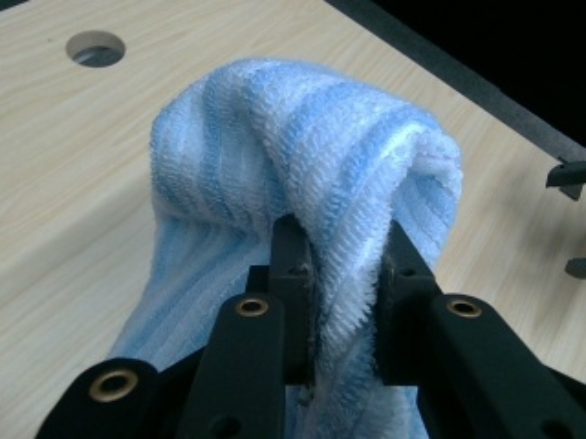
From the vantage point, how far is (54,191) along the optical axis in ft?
0.950

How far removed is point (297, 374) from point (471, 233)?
1.045 ft

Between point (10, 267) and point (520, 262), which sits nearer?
point (10, 267)

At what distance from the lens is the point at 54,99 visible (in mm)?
327

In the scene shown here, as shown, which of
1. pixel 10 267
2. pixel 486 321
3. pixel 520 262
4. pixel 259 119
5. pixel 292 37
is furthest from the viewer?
pixel 292 37

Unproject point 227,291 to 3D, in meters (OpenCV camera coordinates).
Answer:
(-0.019, 0.021, 0.118)

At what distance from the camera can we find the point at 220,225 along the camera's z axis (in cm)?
13.7

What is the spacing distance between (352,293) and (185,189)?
69mm

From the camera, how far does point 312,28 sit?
0.452 meters

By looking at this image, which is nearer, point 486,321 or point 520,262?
point 486,321

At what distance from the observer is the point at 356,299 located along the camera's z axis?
8.3 centimetres

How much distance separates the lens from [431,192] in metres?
0.112

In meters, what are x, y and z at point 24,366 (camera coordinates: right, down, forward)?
(-0.159, 0.087, 0.235)

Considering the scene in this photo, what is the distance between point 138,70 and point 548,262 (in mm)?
413

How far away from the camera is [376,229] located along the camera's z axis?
84 millimetres

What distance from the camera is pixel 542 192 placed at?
398 mm

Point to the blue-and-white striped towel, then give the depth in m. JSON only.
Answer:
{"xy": [295, 172], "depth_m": 0.092}

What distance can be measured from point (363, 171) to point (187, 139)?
0.199 ft
